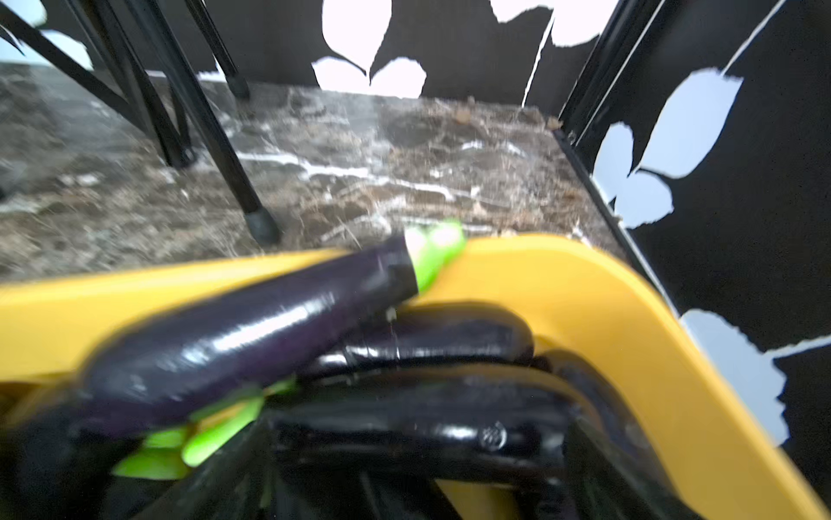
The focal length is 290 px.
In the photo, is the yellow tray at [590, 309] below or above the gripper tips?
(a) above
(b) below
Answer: (a) above
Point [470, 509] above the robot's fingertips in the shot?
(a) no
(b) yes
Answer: (a) no
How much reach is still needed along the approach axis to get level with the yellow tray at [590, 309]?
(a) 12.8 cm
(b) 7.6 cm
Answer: (b) 7.6 cm
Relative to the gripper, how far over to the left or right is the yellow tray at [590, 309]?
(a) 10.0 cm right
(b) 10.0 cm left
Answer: (a) 10.0 cm right
